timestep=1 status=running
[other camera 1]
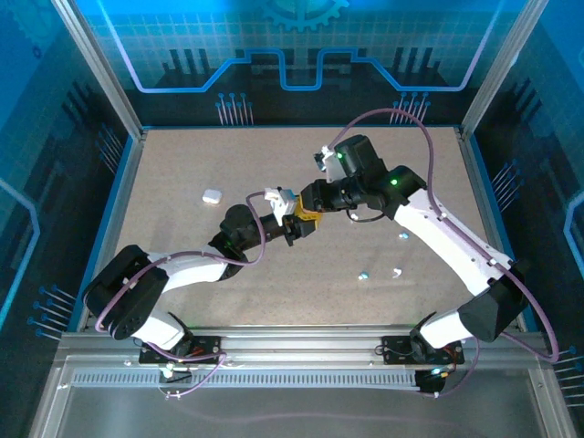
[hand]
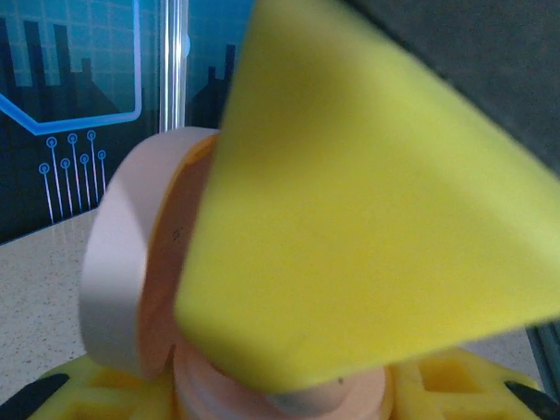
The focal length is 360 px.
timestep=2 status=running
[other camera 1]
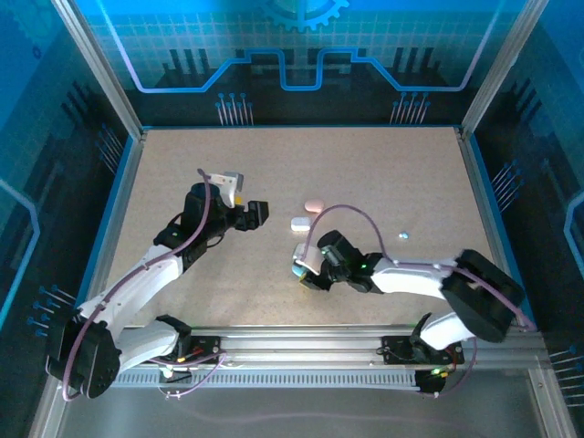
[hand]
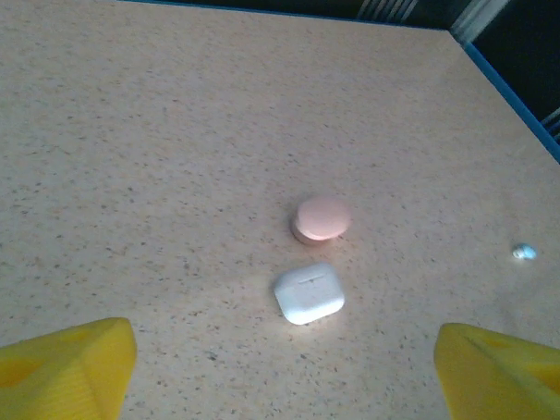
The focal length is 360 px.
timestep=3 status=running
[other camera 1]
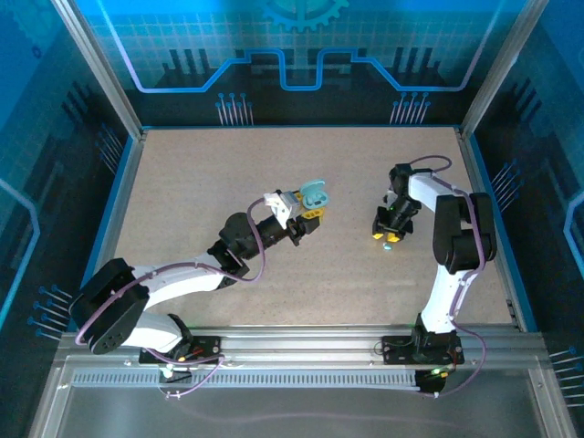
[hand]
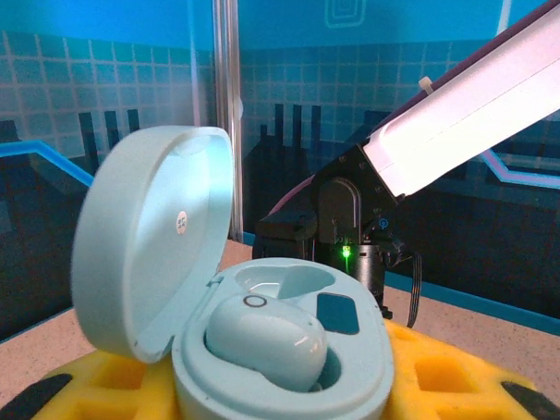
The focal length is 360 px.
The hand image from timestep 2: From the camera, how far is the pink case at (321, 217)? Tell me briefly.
The pink case at (321, 217) sits about 13.1 in away.
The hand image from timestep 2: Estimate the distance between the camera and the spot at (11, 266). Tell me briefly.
Roughly 9.7 in.
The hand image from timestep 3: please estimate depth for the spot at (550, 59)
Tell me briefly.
Looks like 8.5 in.
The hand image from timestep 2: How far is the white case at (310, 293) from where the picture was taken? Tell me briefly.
I'd say 11.6 in.
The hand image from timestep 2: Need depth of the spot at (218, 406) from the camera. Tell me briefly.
The spot at (218, 406) sits about 9.8 in away.
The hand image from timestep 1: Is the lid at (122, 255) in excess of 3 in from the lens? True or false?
false
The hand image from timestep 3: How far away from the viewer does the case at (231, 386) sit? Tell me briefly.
Maybe 2.0 in.
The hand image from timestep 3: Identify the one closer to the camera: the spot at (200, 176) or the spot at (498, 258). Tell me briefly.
The spot at (200, 176), by the look of it.
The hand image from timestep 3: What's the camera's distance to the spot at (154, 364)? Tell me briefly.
The spot at (154, 364) sits about 2.5 in away.
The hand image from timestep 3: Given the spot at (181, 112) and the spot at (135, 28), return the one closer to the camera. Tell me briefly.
The spot at (135, 28) is nearer the lens.
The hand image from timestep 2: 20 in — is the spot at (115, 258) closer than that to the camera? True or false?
true
